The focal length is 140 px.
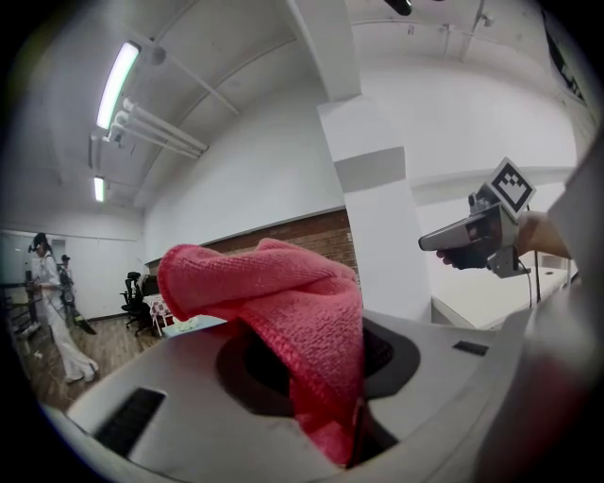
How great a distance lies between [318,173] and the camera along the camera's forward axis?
958mm

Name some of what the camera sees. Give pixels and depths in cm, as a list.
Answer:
- cloth (283, 311): 6.6 cm

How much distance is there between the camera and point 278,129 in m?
1.095

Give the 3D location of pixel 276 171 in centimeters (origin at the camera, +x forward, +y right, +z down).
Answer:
(106.7, -25.0, -54.8)

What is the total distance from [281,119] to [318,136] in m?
0.478

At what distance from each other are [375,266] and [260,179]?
1089 mm

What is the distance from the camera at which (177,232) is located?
1.550 metres

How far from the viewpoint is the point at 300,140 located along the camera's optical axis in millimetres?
1017

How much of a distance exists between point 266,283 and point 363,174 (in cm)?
83.7

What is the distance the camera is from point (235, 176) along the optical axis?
121.8cm

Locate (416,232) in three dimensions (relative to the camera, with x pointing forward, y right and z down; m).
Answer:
(0.688, 0.612, -0.037)

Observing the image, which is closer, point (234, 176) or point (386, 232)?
point (386, 232)

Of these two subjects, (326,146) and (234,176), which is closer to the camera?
(326,146)

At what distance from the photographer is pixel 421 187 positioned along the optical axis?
0.811m

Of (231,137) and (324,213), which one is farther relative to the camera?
(231,137)

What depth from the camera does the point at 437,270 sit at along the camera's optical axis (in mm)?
744

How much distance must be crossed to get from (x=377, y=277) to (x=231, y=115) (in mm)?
2326

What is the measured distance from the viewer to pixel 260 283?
0.070 meters
